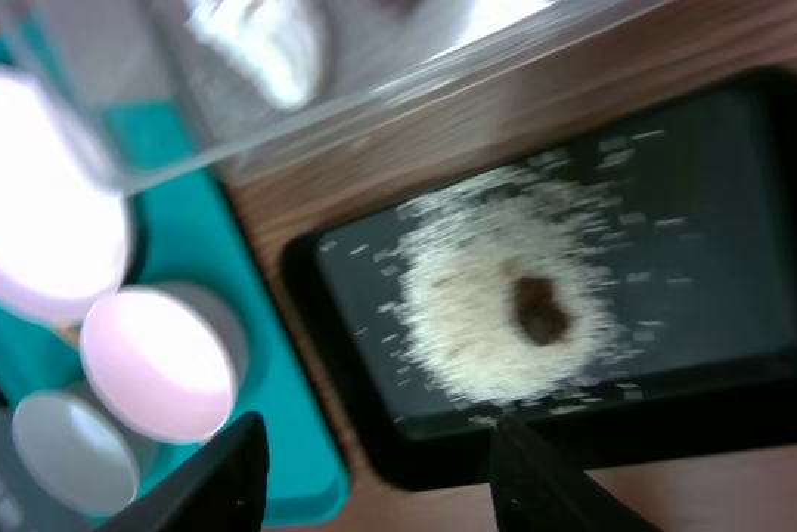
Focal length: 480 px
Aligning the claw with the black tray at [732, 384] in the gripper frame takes 20.6 cm to the right and 10.7 cm down.
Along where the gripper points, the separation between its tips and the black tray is 15.1 cm.
